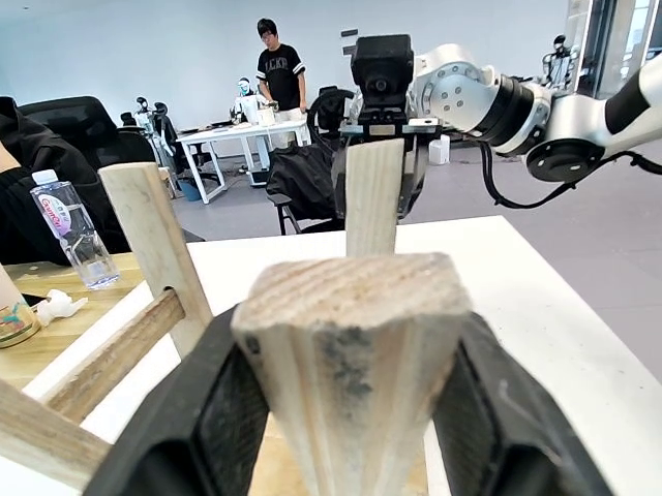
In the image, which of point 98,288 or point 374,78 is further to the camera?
point 98,288

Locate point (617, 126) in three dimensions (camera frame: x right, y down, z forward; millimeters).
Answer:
(252, -133, 283)

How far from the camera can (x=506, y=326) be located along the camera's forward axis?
0.36 meters

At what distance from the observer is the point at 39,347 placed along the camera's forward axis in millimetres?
411

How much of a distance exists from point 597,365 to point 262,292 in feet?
1.21

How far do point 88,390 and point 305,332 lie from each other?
144 millimetres

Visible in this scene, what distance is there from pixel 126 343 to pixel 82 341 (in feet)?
1.13

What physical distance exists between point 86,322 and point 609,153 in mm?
666

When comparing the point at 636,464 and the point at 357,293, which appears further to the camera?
the point at 636,464

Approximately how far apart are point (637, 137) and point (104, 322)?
653mm

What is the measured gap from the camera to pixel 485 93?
29.7 cm

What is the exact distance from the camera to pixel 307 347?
0.06 metres

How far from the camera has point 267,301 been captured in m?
0.07

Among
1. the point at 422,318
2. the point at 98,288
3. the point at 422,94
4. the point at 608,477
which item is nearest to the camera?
the point at 422,318

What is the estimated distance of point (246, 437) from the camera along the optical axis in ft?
0.22

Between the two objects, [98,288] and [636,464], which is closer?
[636,464]

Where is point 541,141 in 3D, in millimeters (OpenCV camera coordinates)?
(202, -133, 317)

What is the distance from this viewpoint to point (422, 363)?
0.06 metres

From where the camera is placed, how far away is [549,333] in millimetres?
348

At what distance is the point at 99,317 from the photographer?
0.46 meters

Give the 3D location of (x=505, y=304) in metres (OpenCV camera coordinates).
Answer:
(0.208, 0.041, 0.398)

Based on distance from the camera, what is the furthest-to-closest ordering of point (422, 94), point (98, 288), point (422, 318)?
point (98, 288) → point (422, 94) → point (422, 318)
